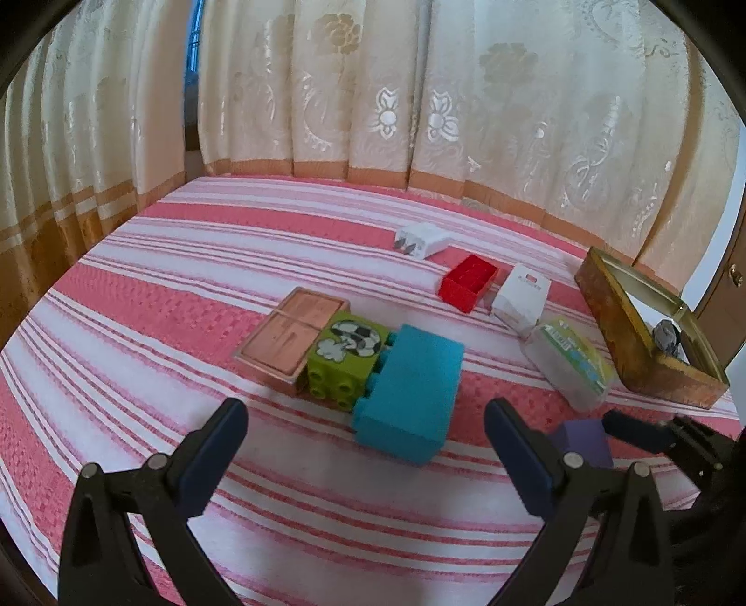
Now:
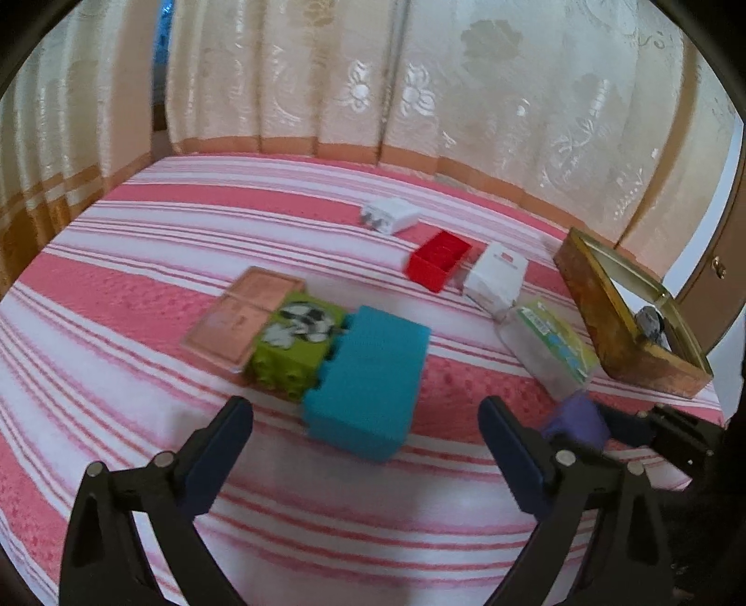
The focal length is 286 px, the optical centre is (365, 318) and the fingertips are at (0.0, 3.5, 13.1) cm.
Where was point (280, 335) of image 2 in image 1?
[332, 350]
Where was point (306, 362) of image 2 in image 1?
[356, 374]
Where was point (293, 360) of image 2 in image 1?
[345, 372]
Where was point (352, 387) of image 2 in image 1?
[398, 396]
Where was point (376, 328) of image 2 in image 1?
[417, 345]
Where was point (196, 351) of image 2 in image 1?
[250, 363]
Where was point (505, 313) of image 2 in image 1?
[530, 331]
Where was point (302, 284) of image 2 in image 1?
[346, 304]
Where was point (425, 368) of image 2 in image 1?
[459, 381]
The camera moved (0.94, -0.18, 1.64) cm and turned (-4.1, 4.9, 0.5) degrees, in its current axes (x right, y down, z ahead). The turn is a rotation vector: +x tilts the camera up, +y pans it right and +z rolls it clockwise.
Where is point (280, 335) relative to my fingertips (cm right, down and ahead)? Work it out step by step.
In image 1: (332, 350)
Lens distortion: too large to triangulate
Depth by eye ≈ 12.0 cm
Right of the camera = (x - centre x) × depth / focal length = (280 - 365) × 12.0 / 286 = -3.6 cm
Down from the camera = (y - centre y) × depth / focal length = (335 - 318) × 12.0 / 286 = 0.7 cm
From the fingertips = (right, down, depth) - fingertips = (-3.6, 0.7, 12.0) - (0.0, 3.5, 13.1) = (-3.6, -2.8, -1.1) cm
Between the fingers? no
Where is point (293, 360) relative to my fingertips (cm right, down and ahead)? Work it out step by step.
In image 1: (345, 372)
Lens distortion: small
Corrected for the turn = (345, 372) rotated by (4.1, -4.9, -0.5) degrees = (321, 352)
Shift in x = 321 - 293 = 28 px
Pixels from centre = 321 - 365 = -44 px
Depth = (focal length × move right - pixels from centre × move ahead) / shift = (286 × 0.94 - (-44) × 1.64) / 28 = (268.84 - (-72.16)) / 28 = 341 / 28 = 12.2 cm
Right of the camera = (x - centre x) × depth / focal length = (293 - 365) × 12.2 / 286 = -3.1 cm
Down from the camera = (y - centre y) × depth / focal length = (360 - 318) × 12.2 / 286 = 1.8 cm
From the fingertips = (right, down, depth) - fingertips = (-3.1, 1.8, 12.2) - (0.0, 3.5, 13.1) = (-3.1, -1.7, -0.9) cm
Between the fingers? maybe
